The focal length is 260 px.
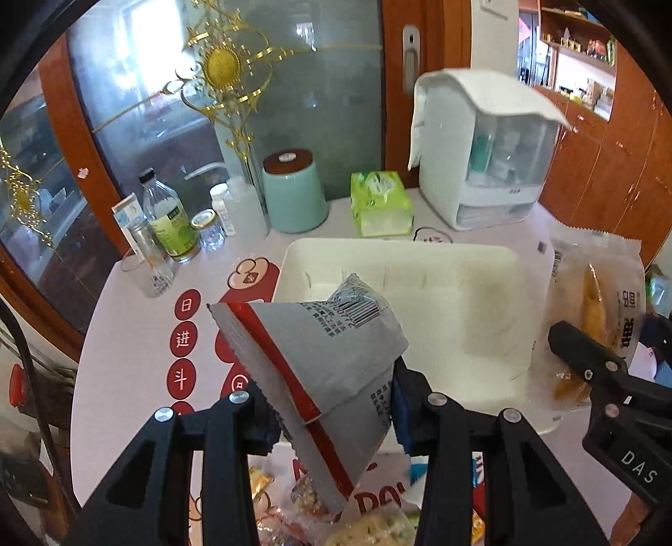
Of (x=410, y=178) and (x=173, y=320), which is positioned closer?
(x=173, y=320)

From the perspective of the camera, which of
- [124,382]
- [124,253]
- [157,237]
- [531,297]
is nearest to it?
[531,297]

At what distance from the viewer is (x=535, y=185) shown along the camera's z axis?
37.0 centimetres

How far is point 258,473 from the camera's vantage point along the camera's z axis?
0.219 m

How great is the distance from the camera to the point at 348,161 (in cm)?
52.6

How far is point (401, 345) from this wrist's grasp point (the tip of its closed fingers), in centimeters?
3.8

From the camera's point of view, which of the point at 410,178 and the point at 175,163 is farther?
the point at 410,178

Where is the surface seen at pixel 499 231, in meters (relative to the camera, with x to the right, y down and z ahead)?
(0.342, -0.111, 0.450)

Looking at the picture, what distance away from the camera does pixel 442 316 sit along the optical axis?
0.344m

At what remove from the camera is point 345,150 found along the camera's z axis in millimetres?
503

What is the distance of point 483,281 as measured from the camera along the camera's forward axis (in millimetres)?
349

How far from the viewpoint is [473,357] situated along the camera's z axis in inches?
11.84

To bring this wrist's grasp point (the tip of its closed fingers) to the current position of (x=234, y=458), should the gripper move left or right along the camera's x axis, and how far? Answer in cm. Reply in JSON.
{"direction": "left", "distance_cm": 2.5}

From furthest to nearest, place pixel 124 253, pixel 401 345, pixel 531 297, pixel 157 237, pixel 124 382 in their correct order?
pixel 124 253 > pixel 157 237 > pixel 124 382 > pixel 531 297 > pixel 401 345

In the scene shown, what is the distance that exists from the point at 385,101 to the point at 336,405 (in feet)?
1.769

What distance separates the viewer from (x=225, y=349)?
1.111ft

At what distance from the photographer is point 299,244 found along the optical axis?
335mm

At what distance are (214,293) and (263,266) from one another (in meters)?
0.097

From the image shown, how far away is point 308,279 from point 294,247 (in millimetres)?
65

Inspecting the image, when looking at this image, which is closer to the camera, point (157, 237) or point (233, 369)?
point (233, 369)

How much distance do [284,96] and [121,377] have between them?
0.580 m

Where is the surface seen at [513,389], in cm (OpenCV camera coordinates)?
(22.9, 13.3, 25.1)

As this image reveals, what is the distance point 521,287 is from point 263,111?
1.696 ft

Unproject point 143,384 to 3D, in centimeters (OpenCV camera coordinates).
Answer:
(-30.0, 15.7, 30.2)

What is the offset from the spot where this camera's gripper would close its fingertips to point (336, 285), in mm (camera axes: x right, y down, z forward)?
(4, -33, 259)

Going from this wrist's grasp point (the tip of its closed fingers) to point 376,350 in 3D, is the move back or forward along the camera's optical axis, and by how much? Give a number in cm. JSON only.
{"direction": "back", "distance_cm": 3.2}

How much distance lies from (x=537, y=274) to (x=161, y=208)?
70.3 centimetres
